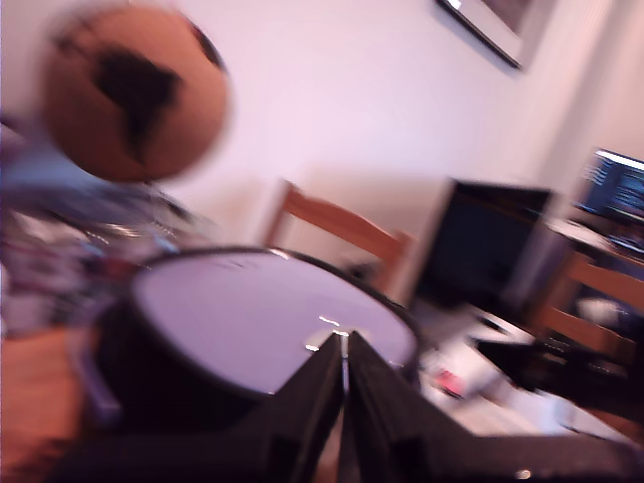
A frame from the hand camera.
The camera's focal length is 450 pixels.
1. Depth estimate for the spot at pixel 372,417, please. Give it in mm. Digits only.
87
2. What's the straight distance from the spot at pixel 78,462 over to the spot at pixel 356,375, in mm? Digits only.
62
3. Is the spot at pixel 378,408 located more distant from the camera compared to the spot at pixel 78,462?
yep
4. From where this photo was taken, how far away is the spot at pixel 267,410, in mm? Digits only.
88
